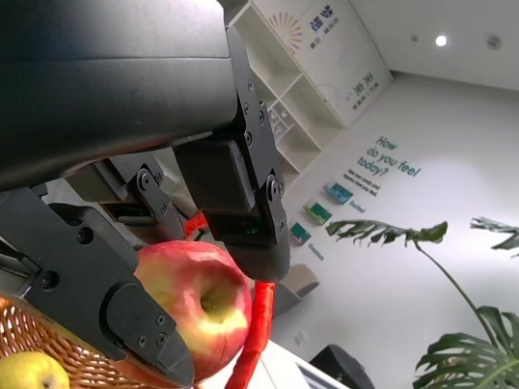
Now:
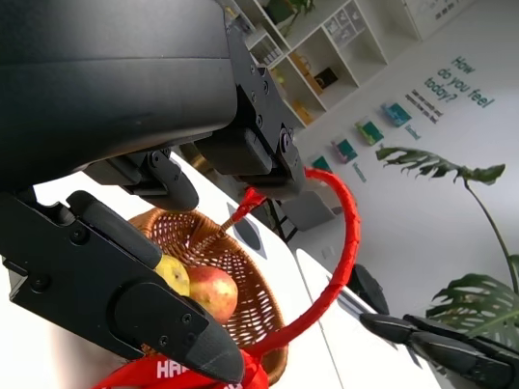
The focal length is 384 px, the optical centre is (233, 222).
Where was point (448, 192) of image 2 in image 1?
[401, 256]
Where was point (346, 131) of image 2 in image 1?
[296, 215]
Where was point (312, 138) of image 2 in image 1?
hidden
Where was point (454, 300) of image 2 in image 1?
[438, 366]
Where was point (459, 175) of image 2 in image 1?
[408, 238]
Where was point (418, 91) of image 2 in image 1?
[353, 170]
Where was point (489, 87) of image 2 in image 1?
[414, 158]
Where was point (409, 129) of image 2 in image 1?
[353, 205]
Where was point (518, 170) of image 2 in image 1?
[459, 225]
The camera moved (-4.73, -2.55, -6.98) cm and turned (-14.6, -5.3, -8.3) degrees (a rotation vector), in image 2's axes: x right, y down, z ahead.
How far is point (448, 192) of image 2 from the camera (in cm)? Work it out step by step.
In image 1: (401, 256)
Lens distortion: small
Corrected for the turn = (401, 256) rotated by (14.6, 5.3, 8.3) degrees = (446, 185)
Shift in y = 185 - 192 = -7 px, too small to triangulate
Depth ≈ 285.4 cm
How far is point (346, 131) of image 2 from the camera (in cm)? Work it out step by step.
In image 1: (296, 215)
Lens distortion: small
Corrected for the turn = (296, 215) rotated by (14.6, 5.3, 8.3) degrees = (344, 126)
Shift in y = 126 - 131 = -5 px, too small to triangulate
Depth ≈ 372.5 cm
